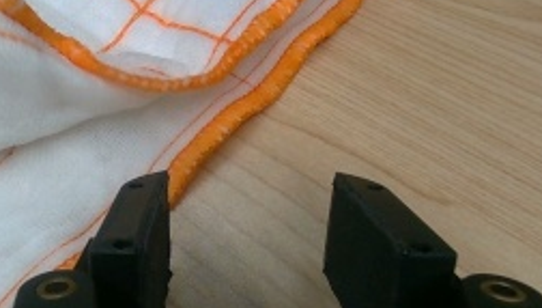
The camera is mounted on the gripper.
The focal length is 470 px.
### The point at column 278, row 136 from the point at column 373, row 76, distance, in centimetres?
About 4.0 cm.

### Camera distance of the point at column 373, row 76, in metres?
About 0.158 m.

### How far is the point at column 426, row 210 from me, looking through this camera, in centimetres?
About 13.2 cm.

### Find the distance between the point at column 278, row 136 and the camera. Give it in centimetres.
About 13.9 cm.

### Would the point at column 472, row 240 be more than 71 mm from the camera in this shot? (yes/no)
Yes.

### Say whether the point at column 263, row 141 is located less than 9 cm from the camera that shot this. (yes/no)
No.

